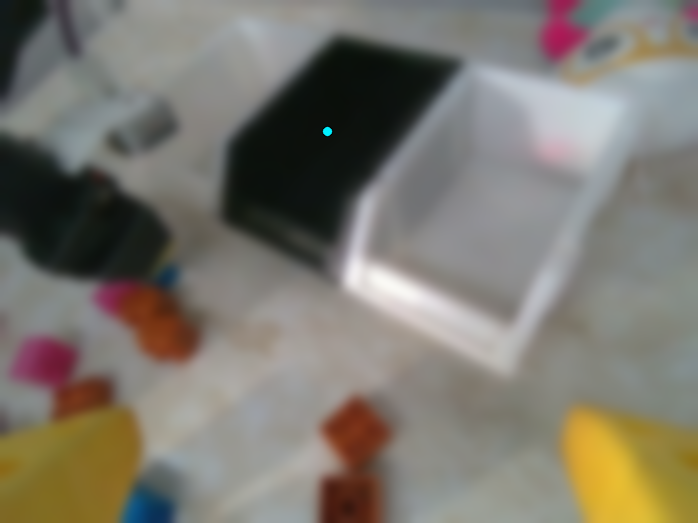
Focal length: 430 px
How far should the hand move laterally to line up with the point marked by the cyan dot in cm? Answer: left 1.9 centimetres
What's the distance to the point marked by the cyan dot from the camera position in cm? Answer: 39.3 centimetres
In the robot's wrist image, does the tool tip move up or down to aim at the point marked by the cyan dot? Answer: up
